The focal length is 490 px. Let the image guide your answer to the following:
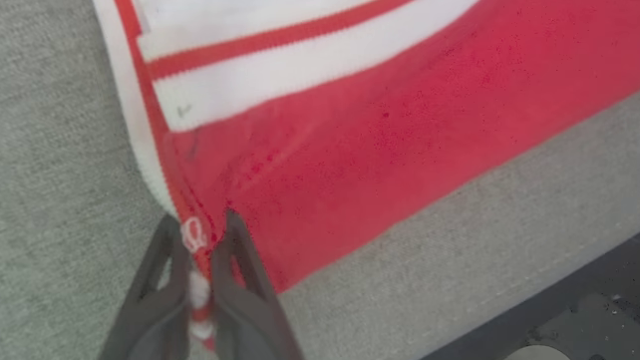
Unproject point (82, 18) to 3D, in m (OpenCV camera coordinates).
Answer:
(-0.060, -0.042, 0.116)

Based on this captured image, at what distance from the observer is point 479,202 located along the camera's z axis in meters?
0.169

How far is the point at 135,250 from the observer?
0.408 feet

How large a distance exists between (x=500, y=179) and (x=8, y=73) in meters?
0.153

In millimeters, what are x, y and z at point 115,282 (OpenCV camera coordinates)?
(-55, 28, 123)

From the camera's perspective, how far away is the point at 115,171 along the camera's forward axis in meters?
0.120

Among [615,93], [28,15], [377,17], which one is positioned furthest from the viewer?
[615,93]

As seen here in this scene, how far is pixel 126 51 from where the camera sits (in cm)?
11.6

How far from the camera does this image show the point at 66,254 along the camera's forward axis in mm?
117

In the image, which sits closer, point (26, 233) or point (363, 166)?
point (26, 233)

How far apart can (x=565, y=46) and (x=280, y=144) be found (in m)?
0.104

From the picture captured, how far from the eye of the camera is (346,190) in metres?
0.143

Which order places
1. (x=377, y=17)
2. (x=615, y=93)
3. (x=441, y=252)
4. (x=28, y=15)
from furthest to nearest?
(x=615, y=93) → (x=441, y=252) → (x=377, y=17) → (x=28, y=15)

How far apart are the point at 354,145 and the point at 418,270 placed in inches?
1.89

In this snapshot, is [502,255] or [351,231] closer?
[351,231]

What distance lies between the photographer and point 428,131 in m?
0.155

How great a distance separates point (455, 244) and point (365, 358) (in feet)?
0.152

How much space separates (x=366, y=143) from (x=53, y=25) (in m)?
0.090

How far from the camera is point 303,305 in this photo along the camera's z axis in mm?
147

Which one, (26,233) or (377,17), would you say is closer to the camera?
(26,233)

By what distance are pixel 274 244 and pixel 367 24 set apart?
6.3cm

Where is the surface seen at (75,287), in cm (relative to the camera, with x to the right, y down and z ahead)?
(-6.4, 2.9, 11.9)

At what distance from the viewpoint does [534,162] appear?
17.7 centimetres
